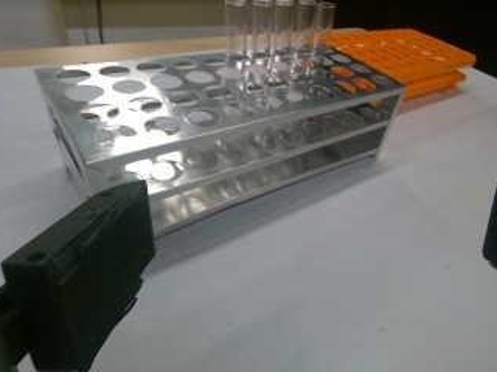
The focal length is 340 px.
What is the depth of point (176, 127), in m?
0.179
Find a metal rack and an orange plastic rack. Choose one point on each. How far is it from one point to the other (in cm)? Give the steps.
Metal rack: at (201, 124), depth ≈ 18.5 cm
Orange plastic rack: at (403, 51), depth ≈ 44.2 cm
Difference across the image ≈ 24.9 cm
Depth difference = 44.2 - 18.5 = 25.7 cm
Distance = √(difference across the image² + depth difference²) = √(24.9² + 25.7²) = 35.8 cm
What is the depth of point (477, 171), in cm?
34.0
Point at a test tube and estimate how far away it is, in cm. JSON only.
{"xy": [239, 22], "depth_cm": 25.6}
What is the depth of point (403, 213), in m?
0.270
